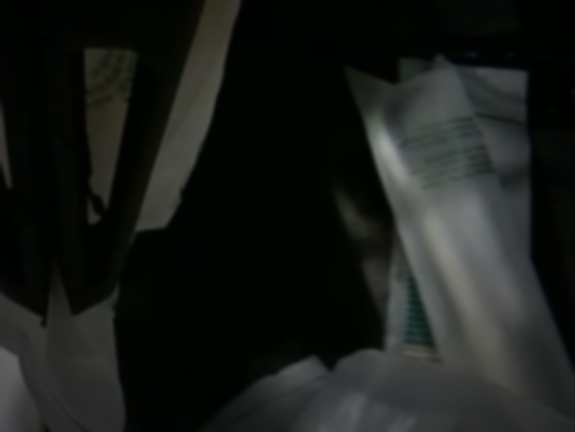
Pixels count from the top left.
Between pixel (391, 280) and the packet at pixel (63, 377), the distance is 12 cm.
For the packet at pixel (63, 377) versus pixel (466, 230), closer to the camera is the packet at pixel (63, 377).
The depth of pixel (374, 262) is 23 cm.
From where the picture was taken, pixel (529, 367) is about 21 cm away.
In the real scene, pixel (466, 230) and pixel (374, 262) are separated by 3 cm, point to point.
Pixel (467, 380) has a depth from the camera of 20 cm.
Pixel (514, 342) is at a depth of 21 cm.
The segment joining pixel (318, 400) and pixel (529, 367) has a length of 6 cm.
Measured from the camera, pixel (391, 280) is 23 cm away.
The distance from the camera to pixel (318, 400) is 19 cm.
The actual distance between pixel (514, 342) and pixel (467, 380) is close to 2 cm.
